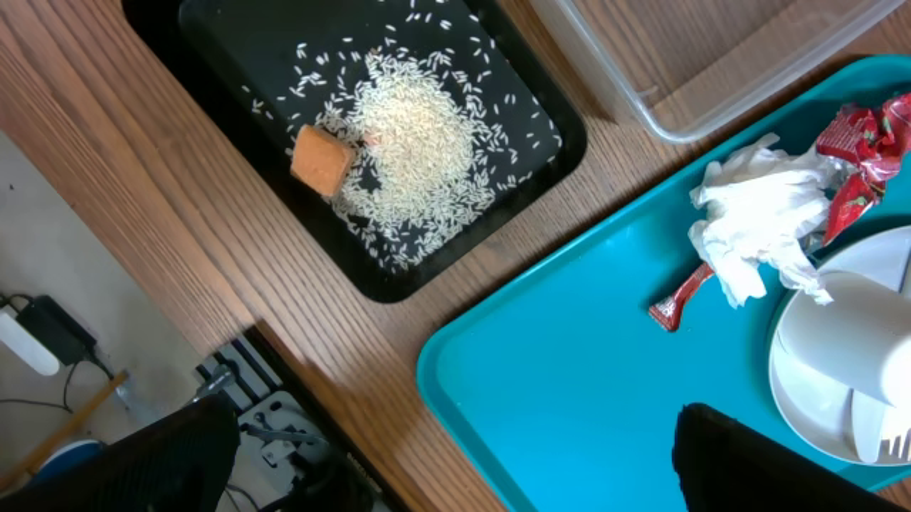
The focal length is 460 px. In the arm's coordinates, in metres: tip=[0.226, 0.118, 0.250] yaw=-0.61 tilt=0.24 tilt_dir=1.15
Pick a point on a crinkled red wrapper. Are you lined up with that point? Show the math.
Crinkled red wrapper: at (864, 137)
Spot straight below the gripper: (470, 226)
Offset right in the picture ≈ 0.228 m
Offset up in the picture ≈ 0.067 m
Picture right, in the arm's axes = (cos(yaw), sin(yaw)) = (cos(-0.61), sin(-0.61)) = (0.820, -0.573)
Picture up, in the arm's axes = (-sin(yaw), cos(yaw)) = (0.573, 0.820)
Move = offset right × picture right + offset up × picture up = 0.228 × (0.820, -0.573) + 0.067 × (0.573, 0.820) = (0.225, -0.076) m
Target = tip + move = (0.226, 0.118) + (0.225, -0.076) = (0.451, 0.042) m
Length of the move = √(0.225² + (-0.076)²) = 0.237 m
Lined up (within 0.02 m)? 0.237 ≥ 0.02, so no
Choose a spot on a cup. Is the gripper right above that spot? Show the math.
Cup: at (846, 336)
Spot straight below the gripper: (470, 226)
Offset right in the picture ≈ 0.240 m
Offset up in the picture ≈ -0.055 m
Picture right, in the arm's axes = (cos(yaw), sin(yaw)) = (cos(-0.61), sin(-0.61)) = (0.820, -0.573)
Picture up, in the arm's axes = (-sin(yaw), cos(yaw)) = (0.573, 0.820)
Move = offset right × picture right + offset up × picture up = 0.240 × (0.820, -0.573) + (-0.055) × (0.573, 0.820) = (0.165, -0.183) m
Target = tip + move = (0.226, 0.118) + (0.165, -0.183) = (0.391, -0.065) m
Length of the move = √(0.165² + (-0.183)²) = 0.246 m
Lined up (within 0.02 m)? 0.246 ≥ 0.02, so no
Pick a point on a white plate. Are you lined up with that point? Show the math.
White plate: at (812, 396)
Spot straight below the gripper: (470, 226)
Offset right in the picture ≈ 0.267 m
Offset up in the picture ≈ -0.126 m
Picture right, in the arm's axes = (cos(yaw), sin(yaw)) = (cos(-0.61), sin(-0.61)) = (0.820, -0.573)
Picture up, in the arm's axes = (-sin(yaw), cos(yaw)) = (0.573, 0.820)
Move = offset right × picture right + offset up × picture up = 0.267 × (0.820, -0.573) + (-0.126) × (0.573, 0.820) = (0.147, -0.256) m
Target = tip + move = (0.226, 0.118) + (0.147, -0.256) = (0.373, -0.138) m
Length of the move = √(0.147² + (-0.256)²) = 0.295 m
Lined up (within 0.02 m)? 0.295 ≥ 0.02, so no
